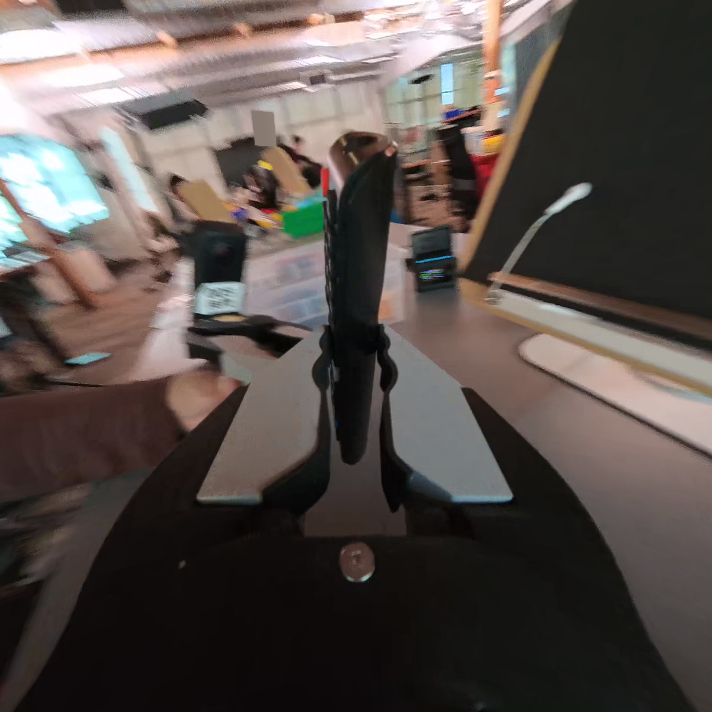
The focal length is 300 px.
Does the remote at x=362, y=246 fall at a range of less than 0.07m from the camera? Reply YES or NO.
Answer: NO
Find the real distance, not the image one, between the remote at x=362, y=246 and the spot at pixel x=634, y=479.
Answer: They're about 0.243m apart.
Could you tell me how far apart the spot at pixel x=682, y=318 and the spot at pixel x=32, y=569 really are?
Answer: 1.780m or so.
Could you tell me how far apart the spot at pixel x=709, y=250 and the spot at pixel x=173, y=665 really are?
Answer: Somewhere around 0.266m.
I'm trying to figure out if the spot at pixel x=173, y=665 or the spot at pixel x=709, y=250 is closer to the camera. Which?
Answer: Closer: the spot at pixel x=173, y=665
